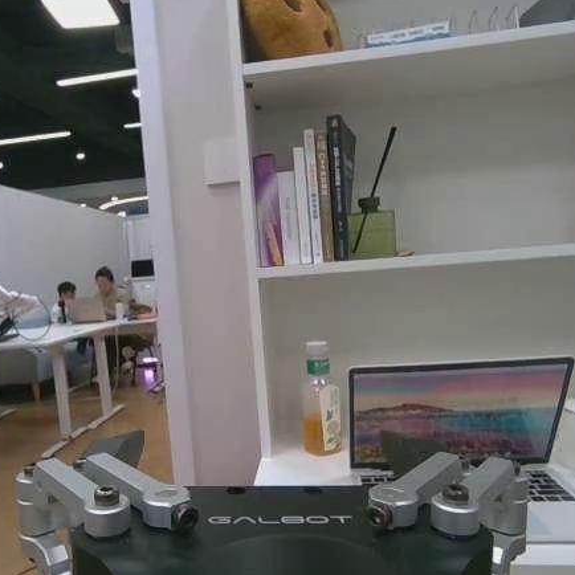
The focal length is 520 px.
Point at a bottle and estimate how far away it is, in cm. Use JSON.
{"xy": [321, 396], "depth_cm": 92.7}
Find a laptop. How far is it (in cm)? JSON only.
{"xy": [492, 407], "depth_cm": 74.7}
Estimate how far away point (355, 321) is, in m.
1.138
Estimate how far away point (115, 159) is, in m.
6.347
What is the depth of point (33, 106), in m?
5.707
